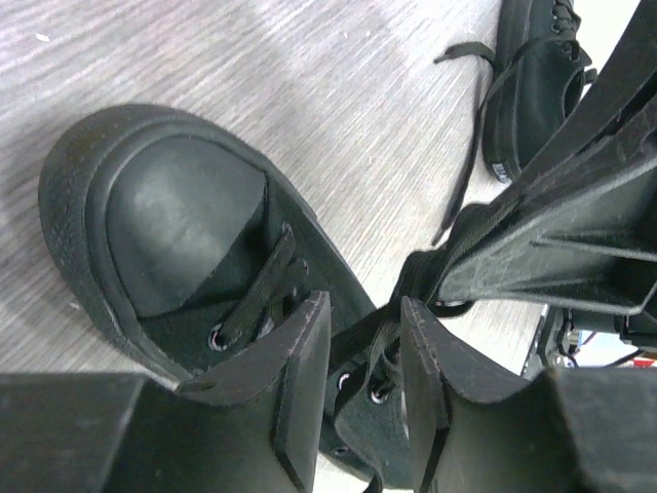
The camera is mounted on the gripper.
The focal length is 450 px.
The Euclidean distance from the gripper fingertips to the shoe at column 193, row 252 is 56 millimeters.
